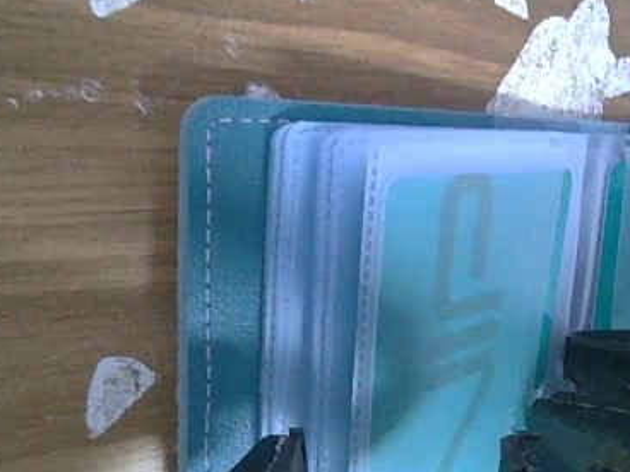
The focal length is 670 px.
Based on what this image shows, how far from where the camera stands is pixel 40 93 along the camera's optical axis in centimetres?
9.4

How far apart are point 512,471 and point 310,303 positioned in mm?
37

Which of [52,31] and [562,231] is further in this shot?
[562,231]

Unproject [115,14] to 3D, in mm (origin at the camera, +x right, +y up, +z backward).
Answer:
(-27, 31, -97)

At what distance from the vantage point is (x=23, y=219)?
9.6 cm

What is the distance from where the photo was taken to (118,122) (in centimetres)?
9.9

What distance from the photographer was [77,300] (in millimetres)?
100

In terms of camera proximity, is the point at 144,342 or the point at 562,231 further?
the point at 562,231

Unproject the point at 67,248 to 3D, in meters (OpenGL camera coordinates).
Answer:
(-0.034, -0.002, -0.099)

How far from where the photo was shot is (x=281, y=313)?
103 mm

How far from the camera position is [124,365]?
0.105 m

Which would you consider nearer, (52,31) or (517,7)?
(52,31)

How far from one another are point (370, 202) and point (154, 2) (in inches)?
1.65

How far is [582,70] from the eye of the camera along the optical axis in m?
0.138

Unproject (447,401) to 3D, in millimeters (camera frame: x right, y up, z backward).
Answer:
(23, -29, -116)

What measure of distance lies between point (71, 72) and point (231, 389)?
0.167 feet

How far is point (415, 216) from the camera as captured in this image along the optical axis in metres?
0.102

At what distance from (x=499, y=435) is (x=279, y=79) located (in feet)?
0.262

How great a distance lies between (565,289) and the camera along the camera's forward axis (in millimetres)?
137
